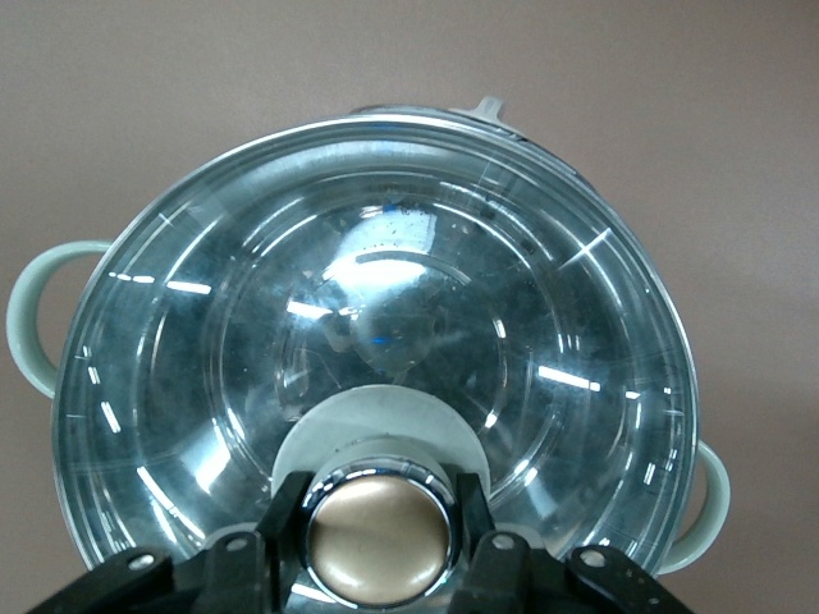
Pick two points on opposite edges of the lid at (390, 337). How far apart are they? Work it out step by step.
Actual span: about 22.4 cm
Edge pixels: (69, 334), (684, 340)
Apparent span = sqrt((684 - 69)^2 + (340 - 334)^2) = 615 px
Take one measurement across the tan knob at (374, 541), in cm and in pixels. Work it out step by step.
Actual span: about 3.6 cm
Edge pixels: (309, 541), (448, 541)
Apparent span = 448 - 309 = 139 px
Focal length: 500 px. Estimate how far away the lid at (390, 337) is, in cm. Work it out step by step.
Depth = focal length * actual span / apparent span = 500 * 22.4 / 615 = 18.2 cm
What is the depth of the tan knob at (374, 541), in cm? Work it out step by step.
Depth = focal length * actual span / apparent span = 500 * 3.6 / 139 = 12.9 cm
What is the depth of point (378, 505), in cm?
12.9
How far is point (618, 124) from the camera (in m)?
0.306
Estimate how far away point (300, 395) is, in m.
0.196
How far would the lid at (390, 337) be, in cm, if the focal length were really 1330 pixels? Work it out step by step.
Depth = focal length * actual span / apparent span = 1330 * 22.4 / 615 = 48.4 cm
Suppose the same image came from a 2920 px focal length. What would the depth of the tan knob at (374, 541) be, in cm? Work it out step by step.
Depth = focal length * actual span / apparent span = 2920 * 3.6 / 139 = 75.6 cm
